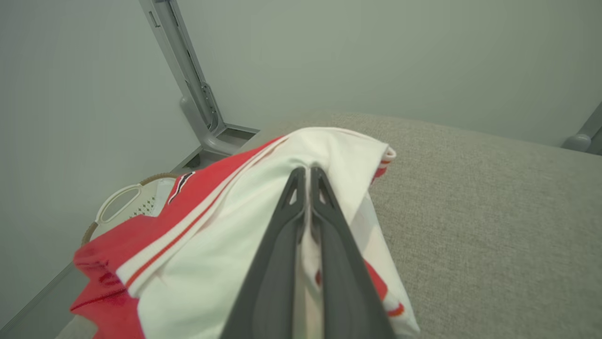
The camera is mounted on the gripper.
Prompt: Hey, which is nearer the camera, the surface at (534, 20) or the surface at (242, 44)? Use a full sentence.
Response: Looking at the surface at (534, 20) and the surface at (242, 44), the camera sits closer to the surface at (534, 20).

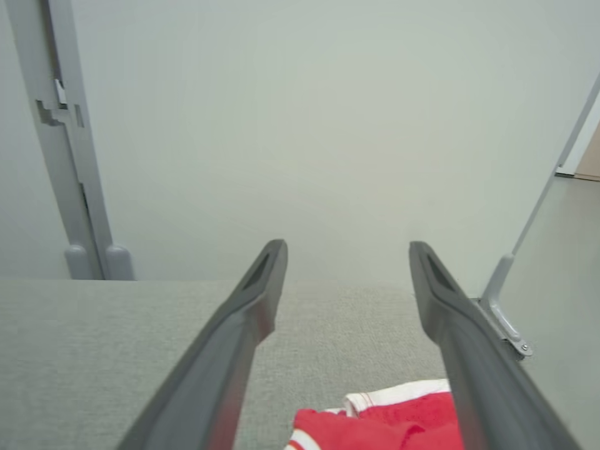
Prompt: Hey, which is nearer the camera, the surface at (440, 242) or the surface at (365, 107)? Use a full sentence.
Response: Looking at the surface at (440, 242) and the surface at (365, 107), the camera sits closer to the surface at (365, 107).

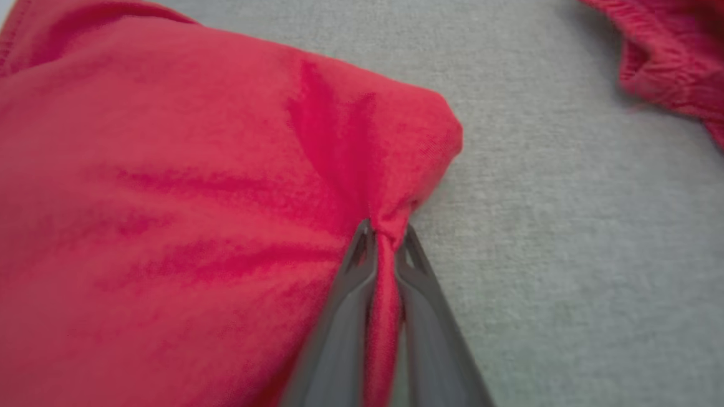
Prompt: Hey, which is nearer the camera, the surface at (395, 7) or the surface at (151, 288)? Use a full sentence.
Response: Looking at the surface at (395, 7) and the surface at (151, 288), the camera sits closer to the surface at (151, 288).

